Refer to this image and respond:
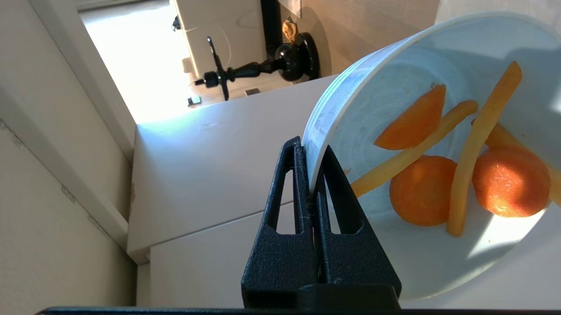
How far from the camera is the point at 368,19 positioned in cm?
102.7

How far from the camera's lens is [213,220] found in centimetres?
44.3

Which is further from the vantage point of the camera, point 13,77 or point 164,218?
point 164,218

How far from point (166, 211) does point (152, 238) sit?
0.05m

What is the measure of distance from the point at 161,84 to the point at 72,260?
5.637 feet

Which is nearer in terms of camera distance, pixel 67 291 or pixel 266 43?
pixel 67 291

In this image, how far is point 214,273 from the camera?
0.38m

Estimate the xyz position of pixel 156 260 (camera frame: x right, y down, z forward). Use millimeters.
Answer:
(-179, 142, 405)

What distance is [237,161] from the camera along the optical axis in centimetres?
53.2

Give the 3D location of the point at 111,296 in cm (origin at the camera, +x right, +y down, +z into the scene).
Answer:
(-23.1, 18.5, 38.3)

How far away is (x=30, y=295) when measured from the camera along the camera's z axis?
0.26 metres

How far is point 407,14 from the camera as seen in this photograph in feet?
2.74

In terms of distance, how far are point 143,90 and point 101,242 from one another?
1640 mm

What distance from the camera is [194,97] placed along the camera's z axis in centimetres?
171.7

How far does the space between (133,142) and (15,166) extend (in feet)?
1.12

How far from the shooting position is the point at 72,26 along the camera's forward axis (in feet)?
1.52

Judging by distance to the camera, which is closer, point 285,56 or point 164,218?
point 164,218
